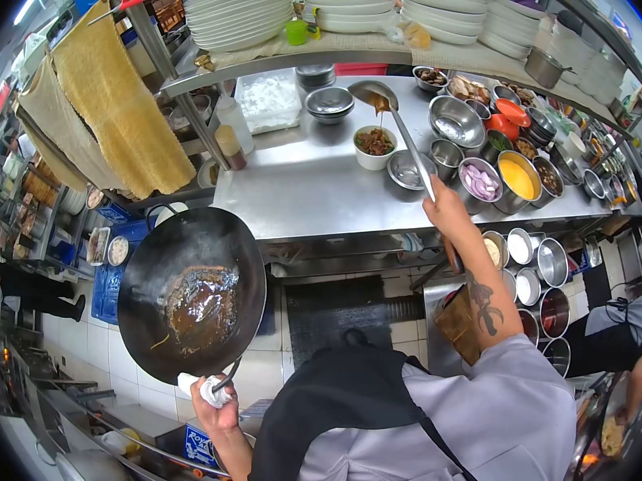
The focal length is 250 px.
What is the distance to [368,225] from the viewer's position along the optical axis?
28.51 inches

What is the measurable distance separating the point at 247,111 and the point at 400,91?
673 mm

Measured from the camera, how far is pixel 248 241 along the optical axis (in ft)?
1.796

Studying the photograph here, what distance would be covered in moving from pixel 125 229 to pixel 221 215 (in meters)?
1.034

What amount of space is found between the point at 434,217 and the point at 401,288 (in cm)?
110.2

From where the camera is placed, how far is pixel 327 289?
57.73 inches

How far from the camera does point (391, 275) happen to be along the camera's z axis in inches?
56.62

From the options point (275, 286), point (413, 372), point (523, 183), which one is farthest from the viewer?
point (275, 286)

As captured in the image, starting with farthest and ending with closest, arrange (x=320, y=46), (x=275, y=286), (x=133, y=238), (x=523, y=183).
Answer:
(x=275, y=286) → (x=133, y=238) → (x=523, y=183) → (x=320, y=46)

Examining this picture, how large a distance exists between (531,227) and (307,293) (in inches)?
53.23

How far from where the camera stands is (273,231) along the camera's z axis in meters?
0.716

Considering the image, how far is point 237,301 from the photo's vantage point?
1.805 feet

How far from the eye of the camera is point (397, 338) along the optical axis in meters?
1.320

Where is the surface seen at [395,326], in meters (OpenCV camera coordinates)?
(0.431, 0.500, 1.332)

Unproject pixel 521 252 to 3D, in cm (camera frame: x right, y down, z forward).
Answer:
(66.6, 4.5, 62.7)

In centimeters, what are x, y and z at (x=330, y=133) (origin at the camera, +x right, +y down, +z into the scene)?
(3.2, -39.9, 86.7)

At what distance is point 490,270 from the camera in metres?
0.346

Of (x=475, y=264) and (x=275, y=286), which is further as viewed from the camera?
(x=275, y=286)

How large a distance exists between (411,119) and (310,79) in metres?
0.433

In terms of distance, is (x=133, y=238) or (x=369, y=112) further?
(x=133, y=238)

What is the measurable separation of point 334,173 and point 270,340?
1015 mm

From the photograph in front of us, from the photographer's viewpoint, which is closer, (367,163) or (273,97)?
(367,163)

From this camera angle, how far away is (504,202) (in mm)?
674
